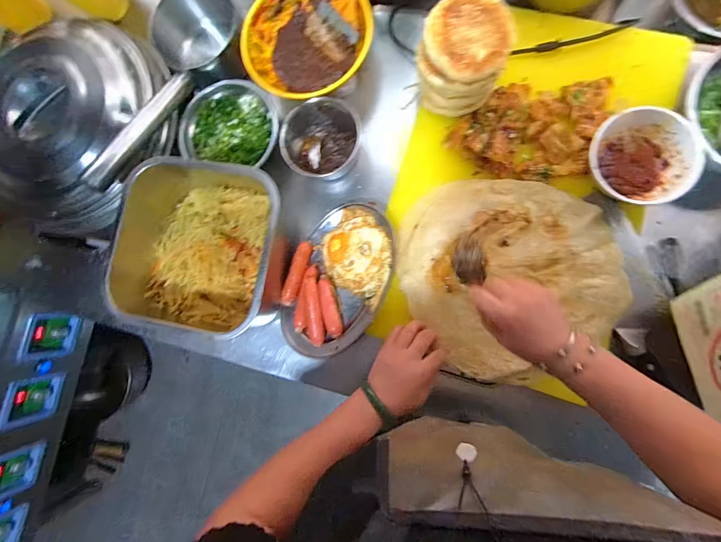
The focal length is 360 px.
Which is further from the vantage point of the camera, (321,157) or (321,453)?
(321,157)

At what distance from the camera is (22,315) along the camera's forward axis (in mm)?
907

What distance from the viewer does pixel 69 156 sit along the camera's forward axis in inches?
21.82

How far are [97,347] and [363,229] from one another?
3.677 ft

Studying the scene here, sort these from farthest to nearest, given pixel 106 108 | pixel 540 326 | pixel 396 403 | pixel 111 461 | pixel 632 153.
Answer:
pixel 111 461
pixel 106 108
pixel 632 153
pixel 396 403
pixel 540 326

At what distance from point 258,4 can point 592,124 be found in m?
0.537

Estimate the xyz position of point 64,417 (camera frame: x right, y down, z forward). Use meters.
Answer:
(-0.892, 0.442, 1.078)

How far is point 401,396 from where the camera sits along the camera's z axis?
447mm

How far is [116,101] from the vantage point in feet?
1.886

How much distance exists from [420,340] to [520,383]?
161 mm

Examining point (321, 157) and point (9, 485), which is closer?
point (321, 157)

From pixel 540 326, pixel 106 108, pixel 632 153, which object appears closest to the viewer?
pixel 540 326

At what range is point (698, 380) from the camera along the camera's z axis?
0.452 meters

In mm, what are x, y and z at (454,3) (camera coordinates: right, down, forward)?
(119, -341, 457)

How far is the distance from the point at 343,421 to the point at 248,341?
22.8cm

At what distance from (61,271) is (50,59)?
0.583 metres

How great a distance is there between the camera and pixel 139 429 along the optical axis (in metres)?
1.383

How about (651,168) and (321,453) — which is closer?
(321,453)

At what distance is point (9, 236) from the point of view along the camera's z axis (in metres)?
0.701

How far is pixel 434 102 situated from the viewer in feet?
1.759

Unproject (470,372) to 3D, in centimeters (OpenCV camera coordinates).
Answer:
(15.8, 14.7, 51.7)

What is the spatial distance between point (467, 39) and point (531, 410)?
1.658ft

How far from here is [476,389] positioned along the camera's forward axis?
53.3cm
